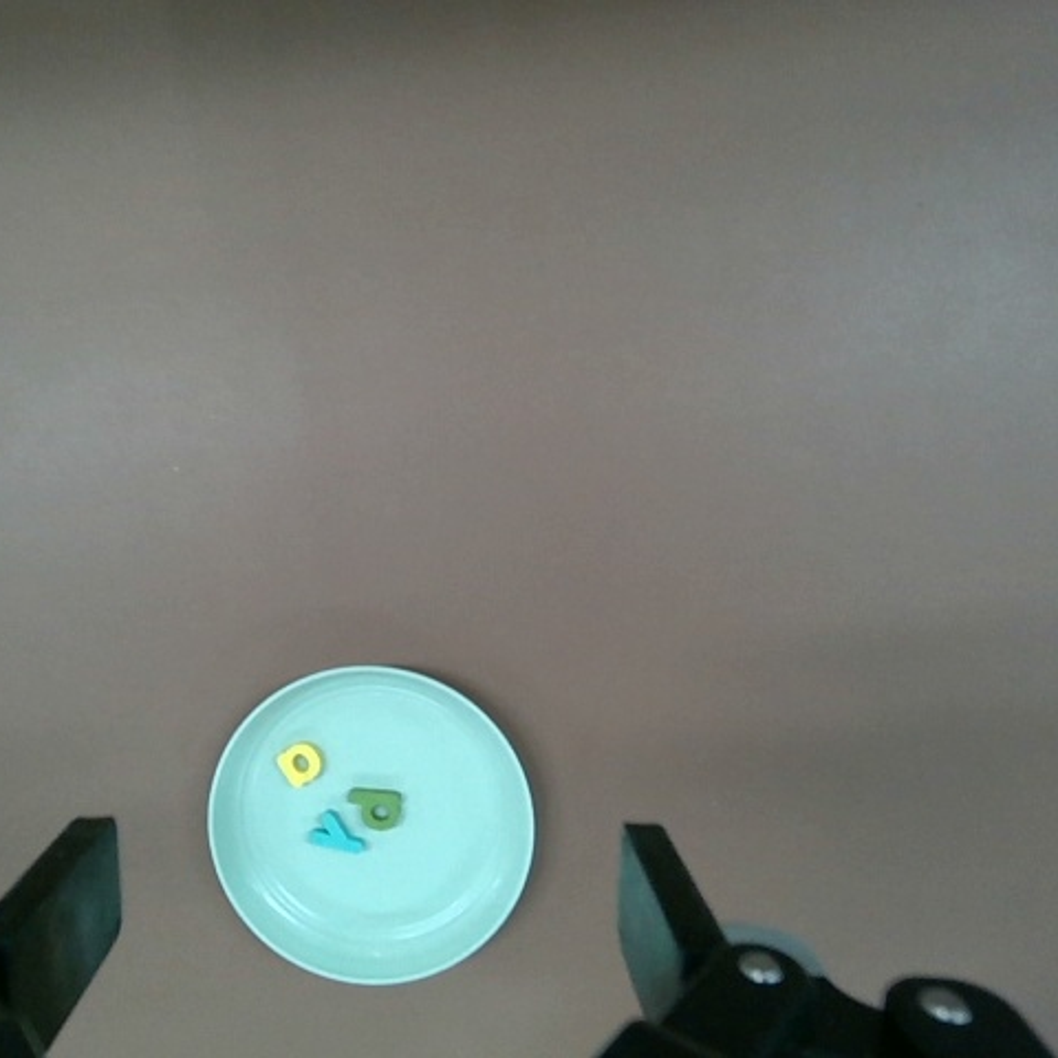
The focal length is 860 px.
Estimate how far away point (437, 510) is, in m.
0.523
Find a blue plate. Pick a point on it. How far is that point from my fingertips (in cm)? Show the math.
Where the fingertips would meet: at (376, 843), depth ≈ 16.4 cm
Blue plate: at (371, 902), depth ≈ 53.6 cm
Ahead = object depth - fingertip depth = 53.6 - 16.4 = 37.2 cm
Right of the fingertips ≈ -2.8 cm
Down from the fingertips ≈ 17.4 cm
Total distance = √(ahead² + right² + down²) = √(37.2² + (-2.8)² + 17.4²) = 41.2 cm
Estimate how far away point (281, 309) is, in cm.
52.4
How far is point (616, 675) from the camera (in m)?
0.519
